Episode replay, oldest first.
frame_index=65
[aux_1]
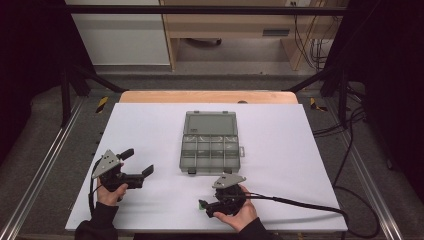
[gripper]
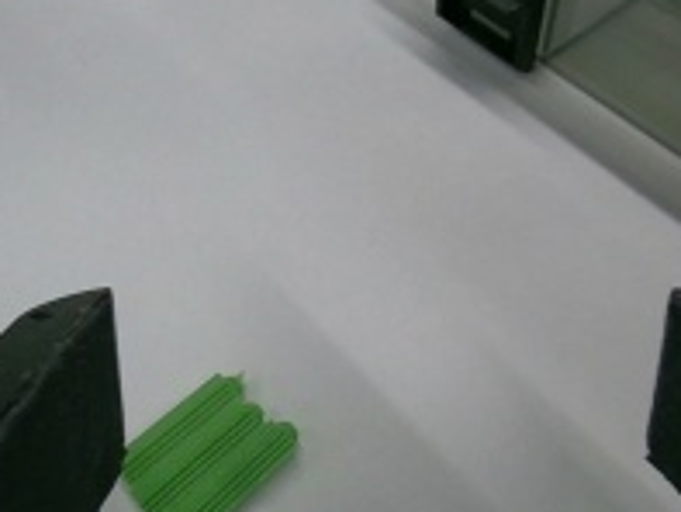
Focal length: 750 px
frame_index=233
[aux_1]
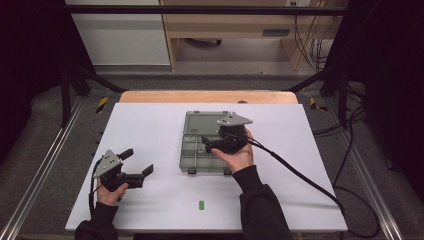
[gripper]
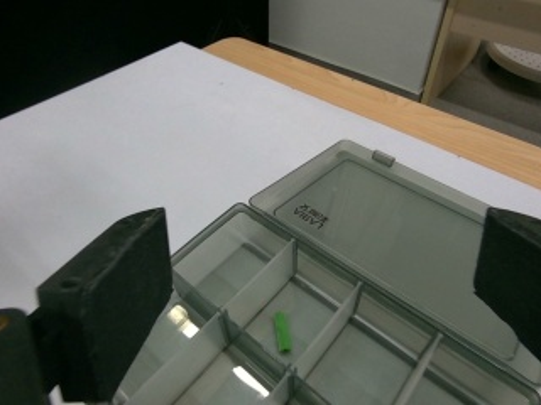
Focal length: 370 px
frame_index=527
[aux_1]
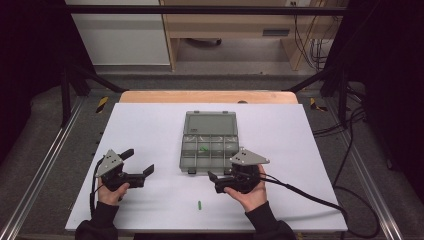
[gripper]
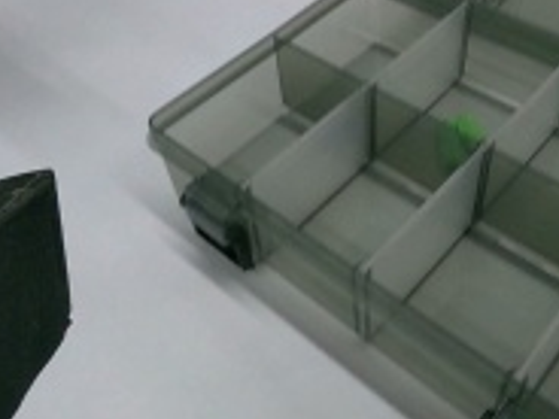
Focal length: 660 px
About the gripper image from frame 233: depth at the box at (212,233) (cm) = 24
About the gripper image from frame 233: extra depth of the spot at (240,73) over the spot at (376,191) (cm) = 15
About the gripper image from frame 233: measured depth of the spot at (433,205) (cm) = 29
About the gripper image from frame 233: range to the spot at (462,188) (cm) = 31
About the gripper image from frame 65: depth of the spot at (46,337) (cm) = 8
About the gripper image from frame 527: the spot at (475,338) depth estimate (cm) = 21
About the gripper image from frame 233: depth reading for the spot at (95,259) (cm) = 7
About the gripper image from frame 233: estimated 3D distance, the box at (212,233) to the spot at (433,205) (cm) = 18
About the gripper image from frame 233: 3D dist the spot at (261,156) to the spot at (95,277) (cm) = 29
